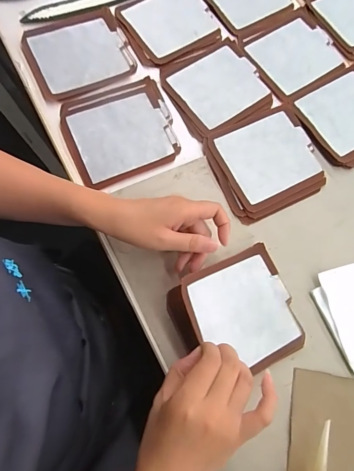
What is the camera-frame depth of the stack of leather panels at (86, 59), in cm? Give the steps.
Edge pixels: (31, 69), (124, 37)
Real size parallel to the image plane ≈ 14.7 cm
Size in the image = √((124 - 31)² + (69 - 37)²) = 98 px
Focal length ≈ 320 px
Distance from the camera = focal length · real size / size in the image = 320 · 14.7 / 98 = 48.0 cm
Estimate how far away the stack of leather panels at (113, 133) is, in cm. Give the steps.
Edge pixels: (69, 151), (170, 112)
Real size parallel to the image plane ≈ 15.0 cm
Size in the image = √((170 - 69)² + (151 - 112)²) = 108 px
Distance from the camera = focal length · real size / size in the image = 320 · 15.0 / 108 = 44.4 cm
